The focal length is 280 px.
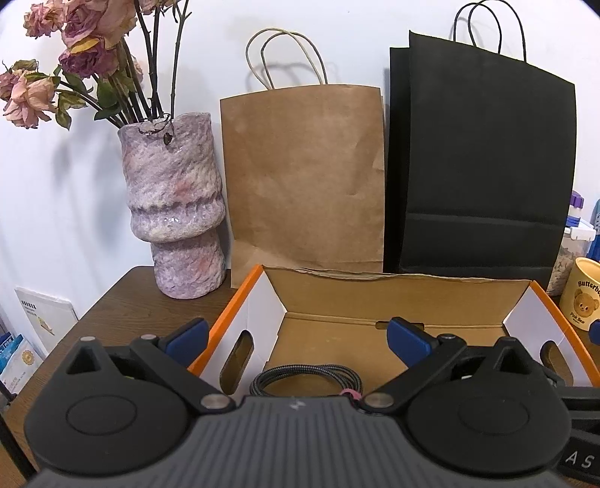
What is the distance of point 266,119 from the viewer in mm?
312

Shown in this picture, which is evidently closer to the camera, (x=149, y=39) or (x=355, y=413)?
(x=355, y=413)

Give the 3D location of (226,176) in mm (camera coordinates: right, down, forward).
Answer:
(-96, -99, 356)

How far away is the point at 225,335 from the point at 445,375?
17.7cm

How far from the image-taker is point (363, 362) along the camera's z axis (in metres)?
0.26

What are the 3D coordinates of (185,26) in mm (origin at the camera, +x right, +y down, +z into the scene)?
(-171, -340, 295)

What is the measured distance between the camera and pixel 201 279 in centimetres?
36.1

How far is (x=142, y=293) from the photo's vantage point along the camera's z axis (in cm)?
37.7

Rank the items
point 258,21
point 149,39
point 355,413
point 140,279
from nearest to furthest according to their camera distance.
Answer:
point 355,413 → point 149,39 → point 258,21 → point 140,279

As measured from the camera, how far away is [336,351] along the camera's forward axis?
0.908 ft

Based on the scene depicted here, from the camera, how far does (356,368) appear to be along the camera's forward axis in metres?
0.25

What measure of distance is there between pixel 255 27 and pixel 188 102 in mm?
150

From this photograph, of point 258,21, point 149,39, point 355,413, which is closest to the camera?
point 355,413

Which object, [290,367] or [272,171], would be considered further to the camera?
[272,171]

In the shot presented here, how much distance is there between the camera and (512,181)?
0.24 metres

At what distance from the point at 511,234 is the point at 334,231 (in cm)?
22.8

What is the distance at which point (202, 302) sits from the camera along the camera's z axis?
0.36 metres

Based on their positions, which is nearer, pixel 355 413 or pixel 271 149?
pixel 355 413

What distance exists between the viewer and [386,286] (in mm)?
286

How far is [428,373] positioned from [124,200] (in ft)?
1.72

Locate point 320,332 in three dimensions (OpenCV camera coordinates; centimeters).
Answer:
(2.4, 9.1, 30.2)

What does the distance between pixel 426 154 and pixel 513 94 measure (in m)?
0.14

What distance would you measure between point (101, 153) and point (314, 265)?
0.43 metres
